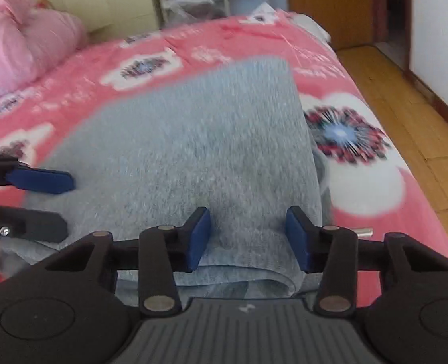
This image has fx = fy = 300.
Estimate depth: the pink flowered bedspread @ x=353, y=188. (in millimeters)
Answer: about 261 mm
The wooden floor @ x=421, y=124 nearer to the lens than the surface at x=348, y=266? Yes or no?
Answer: no
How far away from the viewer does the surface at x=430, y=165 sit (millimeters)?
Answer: about 994 mm
